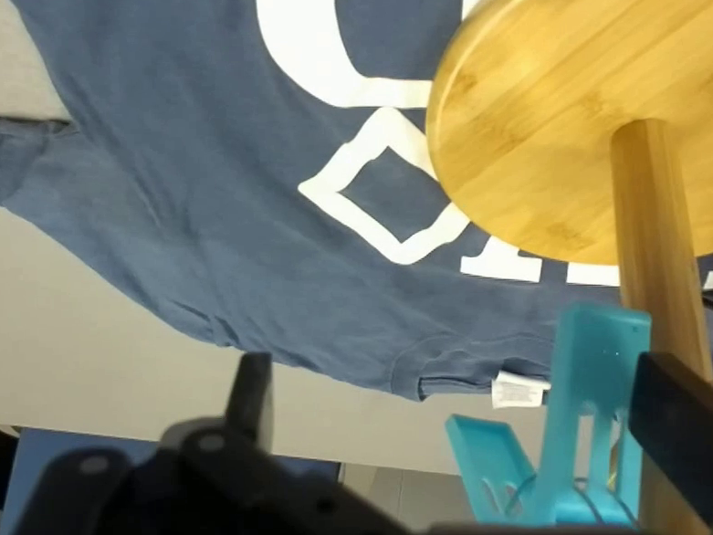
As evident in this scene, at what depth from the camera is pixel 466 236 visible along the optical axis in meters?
0.323

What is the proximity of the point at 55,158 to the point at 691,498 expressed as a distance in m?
0.312

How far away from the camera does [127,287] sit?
0.420 m

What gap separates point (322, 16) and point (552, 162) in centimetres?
10.5

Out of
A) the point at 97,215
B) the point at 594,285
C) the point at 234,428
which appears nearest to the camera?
the point at 234,428

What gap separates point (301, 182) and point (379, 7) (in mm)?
99

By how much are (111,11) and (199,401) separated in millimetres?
388

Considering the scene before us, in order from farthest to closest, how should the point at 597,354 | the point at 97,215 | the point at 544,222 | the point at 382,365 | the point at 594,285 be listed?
the point at 382,365 → the point at 97,215 → the point at 594,285 → the point at 544,222 → the point at 597,354

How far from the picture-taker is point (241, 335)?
44.8 centimetres

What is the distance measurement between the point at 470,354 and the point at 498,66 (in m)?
0.207

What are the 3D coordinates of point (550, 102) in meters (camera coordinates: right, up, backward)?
(0.070, 0.059, -0.248)

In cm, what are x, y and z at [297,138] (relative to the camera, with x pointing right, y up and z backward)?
(-2.7, 5.7, -29.8)

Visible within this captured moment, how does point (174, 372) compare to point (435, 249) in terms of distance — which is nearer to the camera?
point (435, 249)

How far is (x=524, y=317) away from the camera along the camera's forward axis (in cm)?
35.8

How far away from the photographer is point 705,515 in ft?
0.441

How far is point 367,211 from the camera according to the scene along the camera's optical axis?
1.069 ft

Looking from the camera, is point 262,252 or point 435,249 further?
point 262,252

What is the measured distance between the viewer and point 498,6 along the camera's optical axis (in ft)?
0.741

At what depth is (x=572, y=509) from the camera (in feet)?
0.543

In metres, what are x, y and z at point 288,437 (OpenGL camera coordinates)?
(-0.063, -0.158, -0.615)

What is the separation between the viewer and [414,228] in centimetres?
32.8

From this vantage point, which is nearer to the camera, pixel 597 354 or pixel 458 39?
pixel 597 354

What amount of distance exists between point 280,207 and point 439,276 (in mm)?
89
